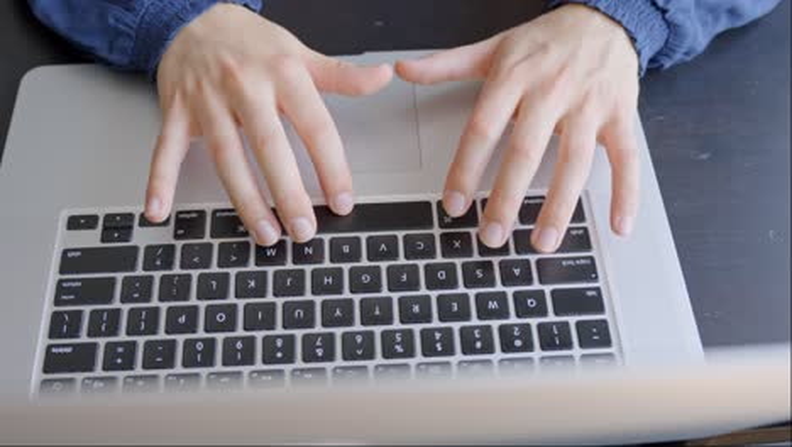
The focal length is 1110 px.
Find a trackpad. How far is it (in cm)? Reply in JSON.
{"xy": [374, 131], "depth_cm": 61.5}
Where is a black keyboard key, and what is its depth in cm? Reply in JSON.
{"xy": [376, 217], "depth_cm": 58.6}
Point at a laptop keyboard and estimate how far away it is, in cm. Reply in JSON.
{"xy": [313, 302], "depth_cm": 56.2}
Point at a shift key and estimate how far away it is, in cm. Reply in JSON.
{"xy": [99, 259], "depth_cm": 57.5}
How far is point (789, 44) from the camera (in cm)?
65.6
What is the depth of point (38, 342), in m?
0.55
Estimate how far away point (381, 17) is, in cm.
66.1
